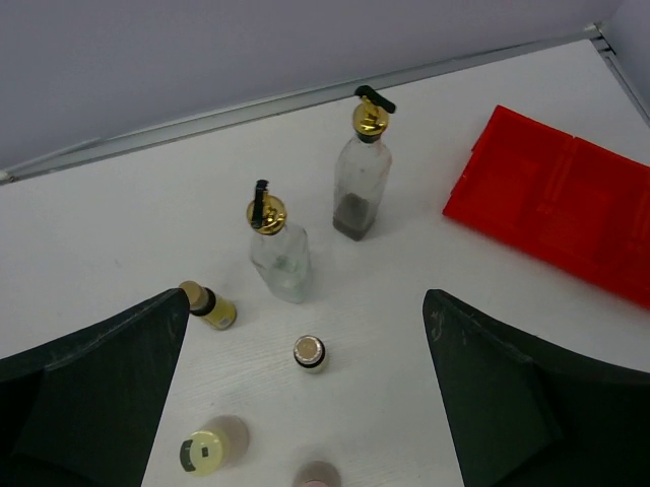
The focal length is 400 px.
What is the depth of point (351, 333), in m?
0.563
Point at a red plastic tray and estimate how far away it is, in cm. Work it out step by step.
Pixel: (538, 188)
Edge pixels: (546, 260), (597, 146)
Size in pixels = √((597 − 546)² + (260 − 146)²) = 125 px
True size ≈ 17.9 cm
Distance from the camera = focal length × true size ÷ size in pixels = 400 × 17.9 ÷ 125 = 57.3 cm
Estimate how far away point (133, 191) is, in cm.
64.0
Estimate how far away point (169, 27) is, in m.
0.522
